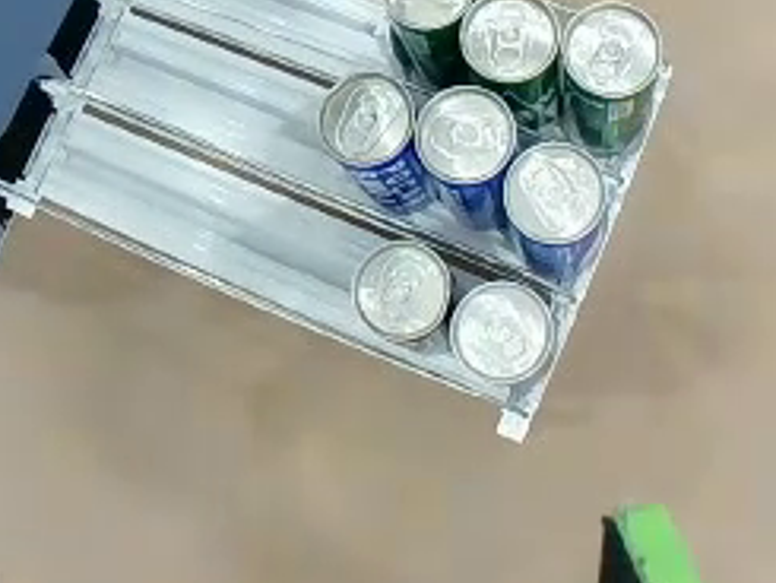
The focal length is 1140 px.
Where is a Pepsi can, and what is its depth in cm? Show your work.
Location: (368, 112)
Endpoints: (332, 155), (412, 136)
Apparent span = sqrt((412 - 332)^2 + (155 - 136)^2) = 82 px
Real span ≈ 4.2 cm
Depth = focal length * real span / apparent span = 1140 * 4.2 / 82 = 58.4 cm
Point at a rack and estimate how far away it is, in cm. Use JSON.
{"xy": [185, 156], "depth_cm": 75.2}
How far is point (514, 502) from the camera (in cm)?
66.3
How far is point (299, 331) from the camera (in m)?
0.71
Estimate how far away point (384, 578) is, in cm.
67.0
